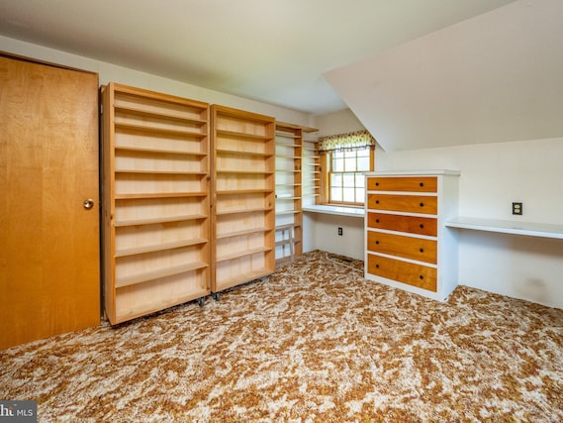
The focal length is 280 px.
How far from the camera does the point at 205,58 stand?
8.41ft

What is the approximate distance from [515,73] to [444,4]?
0.91 meters

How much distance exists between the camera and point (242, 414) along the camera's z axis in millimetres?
1465

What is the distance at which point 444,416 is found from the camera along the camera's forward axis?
1.43m

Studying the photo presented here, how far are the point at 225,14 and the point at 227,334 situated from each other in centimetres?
233

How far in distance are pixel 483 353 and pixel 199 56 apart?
3.25 metres

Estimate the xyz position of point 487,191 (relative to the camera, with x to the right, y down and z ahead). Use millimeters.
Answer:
(2188, -210, 2956)

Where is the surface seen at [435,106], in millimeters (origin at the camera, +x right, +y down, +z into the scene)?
(1527, -1037, 2757)

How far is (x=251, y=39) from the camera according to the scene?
2216 mm

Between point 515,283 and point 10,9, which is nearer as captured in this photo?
point 10,9

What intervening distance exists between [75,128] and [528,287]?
4326 millimetres

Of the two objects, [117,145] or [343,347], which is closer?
[343,347]

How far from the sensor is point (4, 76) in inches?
77.7

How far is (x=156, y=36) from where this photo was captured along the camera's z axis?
7.14 feet

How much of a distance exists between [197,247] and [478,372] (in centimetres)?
252

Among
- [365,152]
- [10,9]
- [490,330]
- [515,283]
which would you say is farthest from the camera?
[365,152]

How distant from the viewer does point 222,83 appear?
3.18 meters

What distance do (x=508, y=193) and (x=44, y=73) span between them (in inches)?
166

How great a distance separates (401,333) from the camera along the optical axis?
87.2 inches

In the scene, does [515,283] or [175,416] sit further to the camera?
[515,283]

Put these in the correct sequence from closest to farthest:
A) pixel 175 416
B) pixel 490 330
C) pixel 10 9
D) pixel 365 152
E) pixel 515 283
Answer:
pixel 175 416 < pixel 10 9 < pixel 490 330 < pixel 515 283 < pixel 365 152

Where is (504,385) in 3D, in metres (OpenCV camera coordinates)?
(1.31, 1.02, 1.63)

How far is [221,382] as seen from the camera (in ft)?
5.59
